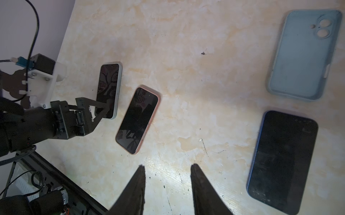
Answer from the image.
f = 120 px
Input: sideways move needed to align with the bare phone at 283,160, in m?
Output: right 0.196 meters
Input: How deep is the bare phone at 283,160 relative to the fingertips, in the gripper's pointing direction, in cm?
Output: approximately 7.6 centimeters
